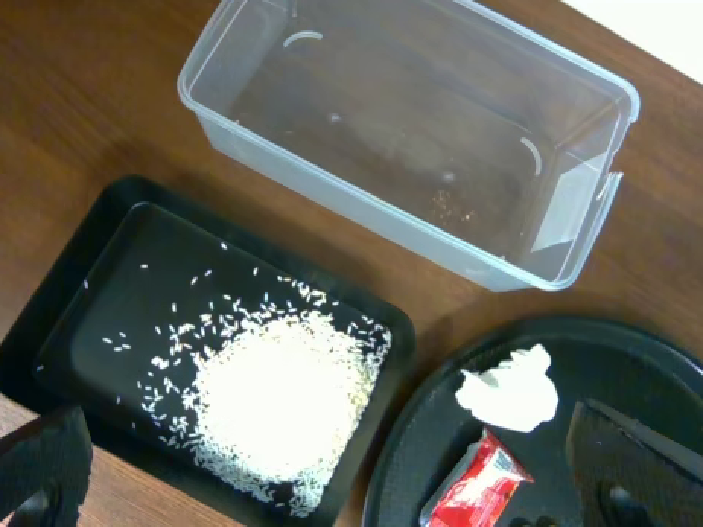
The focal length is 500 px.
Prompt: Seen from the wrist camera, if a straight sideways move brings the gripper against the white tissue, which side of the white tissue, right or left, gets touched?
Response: left

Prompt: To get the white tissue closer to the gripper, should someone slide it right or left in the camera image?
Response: left

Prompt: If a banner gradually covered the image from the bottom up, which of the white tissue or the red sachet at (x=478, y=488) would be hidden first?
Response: the red sachet

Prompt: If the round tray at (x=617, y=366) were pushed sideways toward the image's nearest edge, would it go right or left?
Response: right

